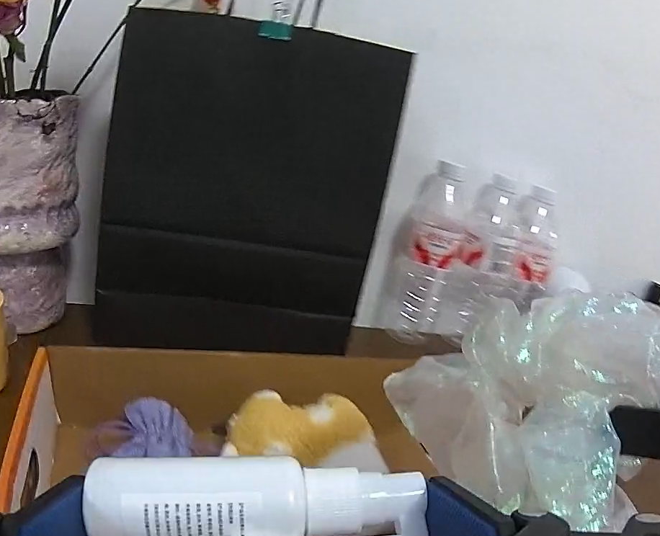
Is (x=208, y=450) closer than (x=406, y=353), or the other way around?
(x=208, y=450)

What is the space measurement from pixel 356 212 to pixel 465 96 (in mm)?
246

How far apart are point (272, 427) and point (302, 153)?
0.781 feet

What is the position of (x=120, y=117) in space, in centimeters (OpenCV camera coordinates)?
(-17.3, -13.4, 42.5)

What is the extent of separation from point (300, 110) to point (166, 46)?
0.418ft

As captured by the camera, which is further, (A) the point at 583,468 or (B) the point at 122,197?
(B) the point at 122,197

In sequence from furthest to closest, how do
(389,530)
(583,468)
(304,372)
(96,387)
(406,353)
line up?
1. (406,353)
2. (304,372)
3. (96,387)
4. (583,468)
5. (389,530)

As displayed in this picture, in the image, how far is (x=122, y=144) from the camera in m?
0.433

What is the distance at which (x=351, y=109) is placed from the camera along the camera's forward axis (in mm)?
461

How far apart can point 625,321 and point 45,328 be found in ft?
1.678

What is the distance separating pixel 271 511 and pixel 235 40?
0.403 m

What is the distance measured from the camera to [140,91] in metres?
0.423

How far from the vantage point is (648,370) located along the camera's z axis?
0.580ft

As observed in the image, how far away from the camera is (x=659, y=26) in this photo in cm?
63.8

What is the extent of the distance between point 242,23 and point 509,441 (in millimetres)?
387

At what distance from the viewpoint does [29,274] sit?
466 mm

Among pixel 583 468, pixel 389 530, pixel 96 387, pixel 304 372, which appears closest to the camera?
pixel 389 530

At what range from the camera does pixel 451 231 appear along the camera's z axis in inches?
24.17

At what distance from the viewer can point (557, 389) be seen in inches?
7.83

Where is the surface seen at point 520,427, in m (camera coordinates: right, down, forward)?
(0.076, 0.060, 0.196)

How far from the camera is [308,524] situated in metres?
0.125

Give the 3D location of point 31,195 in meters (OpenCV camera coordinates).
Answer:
(-0.263, -0.073, 0.428)

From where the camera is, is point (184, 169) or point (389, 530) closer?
point (389, 530)
